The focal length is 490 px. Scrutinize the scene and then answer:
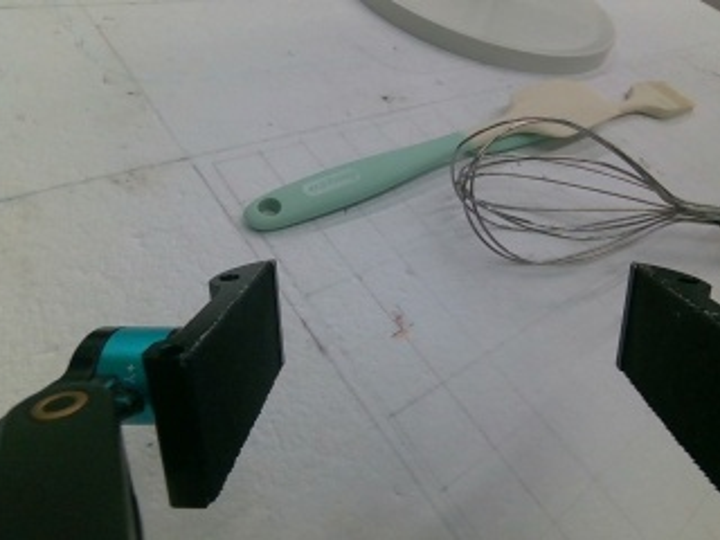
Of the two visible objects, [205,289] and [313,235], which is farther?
[313,235]

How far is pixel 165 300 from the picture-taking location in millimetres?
149

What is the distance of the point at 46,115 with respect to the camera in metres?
0.19

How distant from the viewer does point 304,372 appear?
0.14 m

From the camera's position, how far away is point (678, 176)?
0.25 meters

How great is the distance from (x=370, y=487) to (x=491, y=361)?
2.22 inches

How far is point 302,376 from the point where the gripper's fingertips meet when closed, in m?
0.05

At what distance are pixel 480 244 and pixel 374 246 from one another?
43 millimetres

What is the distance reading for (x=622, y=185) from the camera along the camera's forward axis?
9.31 inches

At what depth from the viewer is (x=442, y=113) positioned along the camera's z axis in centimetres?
24.8

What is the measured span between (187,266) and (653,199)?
219mm

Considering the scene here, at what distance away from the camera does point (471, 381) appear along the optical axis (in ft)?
0.49

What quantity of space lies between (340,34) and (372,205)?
14.5 centimetres

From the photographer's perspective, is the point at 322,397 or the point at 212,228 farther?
the point at 212,228

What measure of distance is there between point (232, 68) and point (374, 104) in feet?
0.23

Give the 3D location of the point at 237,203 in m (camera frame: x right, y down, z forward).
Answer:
(-0.044, -0.024, 0.181)

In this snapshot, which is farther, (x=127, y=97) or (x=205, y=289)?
(x=127, y=97)

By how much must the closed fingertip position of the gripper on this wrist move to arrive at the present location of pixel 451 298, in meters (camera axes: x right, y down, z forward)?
(0.011, 0.004, 0.058)

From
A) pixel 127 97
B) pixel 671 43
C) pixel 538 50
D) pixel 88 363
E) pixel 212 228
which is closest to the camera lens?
pixel 88 363

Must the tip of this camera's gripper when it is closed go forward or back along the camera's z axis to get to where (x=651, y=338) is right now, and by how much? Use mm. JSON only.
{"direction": "back", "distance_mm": 24}

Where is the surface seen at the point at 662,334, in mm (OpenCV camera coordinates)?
(55, 12, 84)

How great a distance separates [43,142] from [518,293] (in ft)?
0.59

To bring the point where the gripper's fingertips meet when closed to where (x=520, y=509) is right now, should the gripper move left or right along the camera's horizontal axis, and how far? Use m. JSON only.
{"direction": "right", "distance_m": 0.022}

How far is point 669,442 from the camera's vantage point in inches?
5.71

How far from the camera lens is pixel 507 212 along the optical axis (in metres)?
0.21

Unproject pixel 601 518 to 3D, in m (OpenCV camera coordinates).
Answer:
(0.066, 0.068, 0.127)

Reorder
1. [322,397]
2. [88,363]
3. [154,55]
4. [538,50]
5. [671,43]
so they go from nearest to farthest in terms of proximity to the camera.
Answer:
[88,363]
[322,397]
[154,55]
[538,50]
[671,43]
